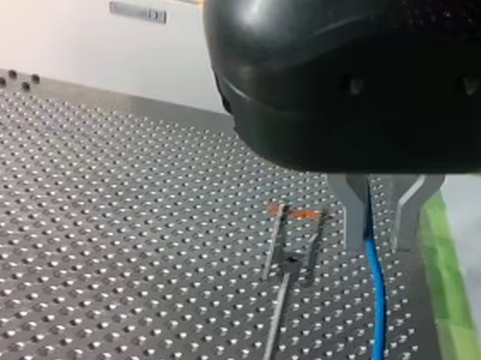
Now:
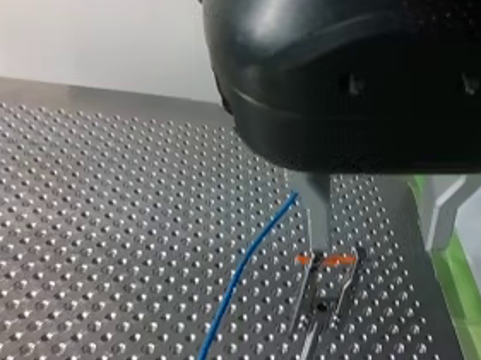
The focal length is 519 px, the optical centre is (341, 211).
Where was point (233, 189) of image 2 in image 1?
[251, 188]
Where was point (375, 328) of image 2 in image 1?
[361, 316]
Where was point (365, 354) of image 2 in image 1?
[346, 335]
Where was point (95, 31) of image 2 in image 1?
[157, 59]
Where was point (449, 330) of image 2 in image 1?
[431, 326]
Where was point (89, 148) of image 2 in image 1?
[132, 143]
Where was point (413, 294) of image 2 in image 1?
[402, 292]
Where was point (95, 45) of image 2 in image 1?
[156, 71]
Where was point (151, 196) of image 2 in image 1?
[177, 186]
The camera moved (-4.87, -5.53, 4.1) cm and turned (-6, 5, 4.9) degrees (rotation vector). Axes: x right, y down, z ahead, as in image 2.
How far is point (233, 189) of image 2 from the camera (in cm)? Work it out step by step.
Match in image 1: (251, 188)
Lens distortion: small
Without the rotation = (251, 188) rotated by (6, -5, -4.9) degrees = (198, 142)
Shift in y = 142 - 189 = -47 px
Pixels from centre = 142 - 211 = -69 px
Depth = (focal length * move down - pixels from centre * move ahead) / shift = (519 * (-5.53) - (-69) * 4.1) / (-47) = (-2870.07 - (-282.9)) / (-47) = -2587.17 / (-47) = 55.0 cm
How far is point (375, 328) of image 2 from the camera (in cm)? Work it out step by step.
Match in image 1: (361, 316)
Lens distortion: small
Without the rotation = (361, 316) rotated by (6, -5, -4.9) degrees = (322, 260)
Shift in y = 260 - 328 = -68 px
Pixels from centre = 260 - 211 = 49 px
Depth = (focal length * move down - pixels from centre * move ahead) / shift = (519 * (-5.53) - 49 * 4.1) / (-68) = (-2870.07 - 200.9) / (-68) = -3070.97 / (-68) = 45.2 cm
